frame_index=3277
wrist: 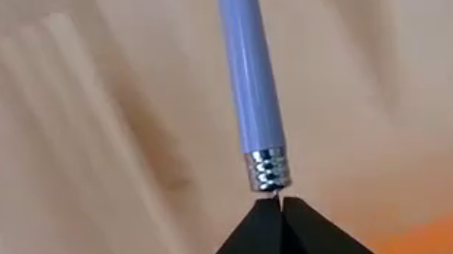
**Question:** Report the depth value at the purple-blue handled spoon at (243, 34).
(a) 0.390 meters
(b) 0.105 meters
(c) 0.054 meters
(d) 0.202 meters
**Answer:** (b)

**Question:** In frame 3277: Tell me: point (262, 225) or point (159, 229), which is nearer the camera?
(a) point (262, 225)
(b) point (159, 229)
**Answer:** (a)

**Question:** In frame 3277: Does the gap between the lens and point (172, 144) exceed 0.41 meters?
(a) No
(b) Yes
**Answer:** (a)

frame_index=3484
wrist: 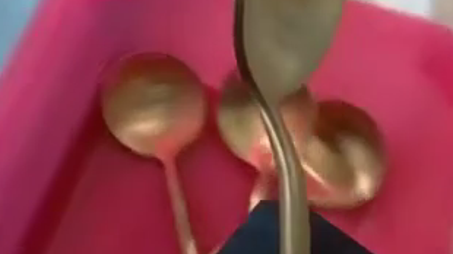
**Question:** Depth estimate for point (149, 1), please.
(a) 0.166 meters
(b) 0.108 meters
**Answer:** (a)

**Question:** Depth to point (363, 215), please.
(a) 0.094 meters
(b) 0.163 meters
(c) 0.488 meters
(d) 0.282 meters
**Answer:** (b)

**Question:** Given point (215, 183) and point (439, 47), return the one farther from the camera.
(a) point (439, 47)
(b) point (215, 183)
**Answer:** (b)

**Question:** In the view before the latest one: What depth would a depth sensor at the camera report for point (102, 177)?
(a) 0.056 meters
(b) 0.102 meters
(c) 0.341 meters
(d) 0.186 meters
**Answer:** (d)

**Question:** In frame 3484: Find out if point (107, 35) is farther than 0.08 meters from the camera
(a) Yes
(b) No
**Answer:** (a)

